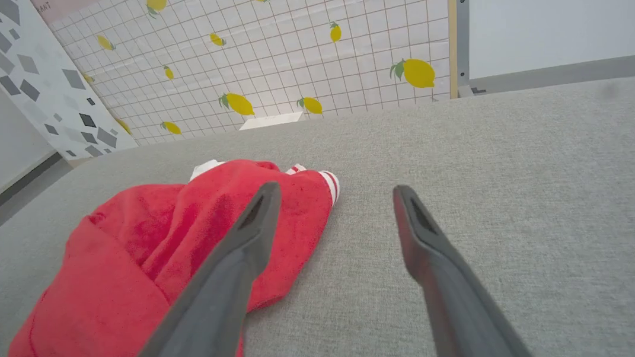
| distance camera to pixel (585,144) | 22 cm |
| distance between pixel (375,297) and pixel (408,6) | 75 cm |
| viewer distance to pixel (375,297) | 18 cm |
| camera range to pixel (562,325) | 14 cm |
| nearer of pixel (366,228) and pixel (474,311) | pixel (474,311) |
| line length pixel (585,144) to pixel (562,325) | 16 cm |
| camera-nearest of pixel (486,303) and pixel (408,6) | pixel (486,303) |
